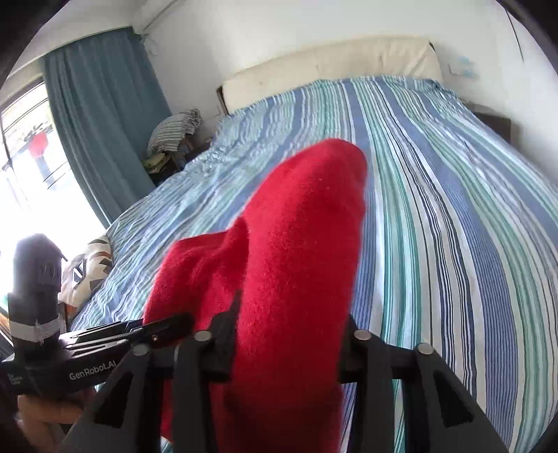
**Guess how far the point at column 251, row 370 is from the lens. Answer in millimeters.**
73 millimetres

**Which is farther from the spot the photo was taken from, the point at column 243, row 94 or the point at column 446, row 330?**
the point at column 243, row 94

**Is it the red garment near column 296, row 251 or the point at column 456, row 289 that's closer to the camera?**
the red garment near column 296, row 251

